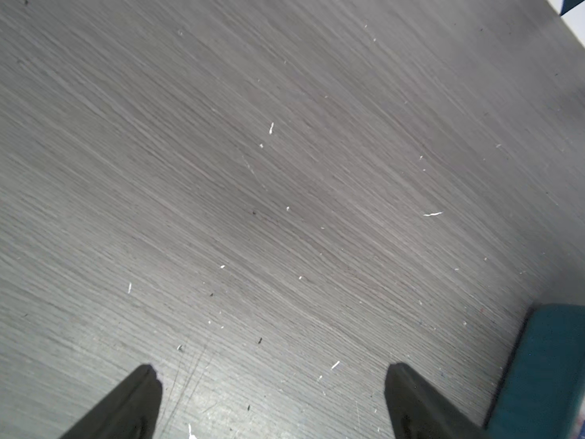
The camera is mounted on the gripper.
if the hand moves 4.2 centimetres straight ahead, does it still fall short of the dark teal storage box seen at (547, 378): yes
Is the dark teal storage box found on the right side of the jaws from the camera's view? yes
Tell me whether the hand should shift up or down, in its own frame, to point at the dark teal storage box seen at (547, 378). down
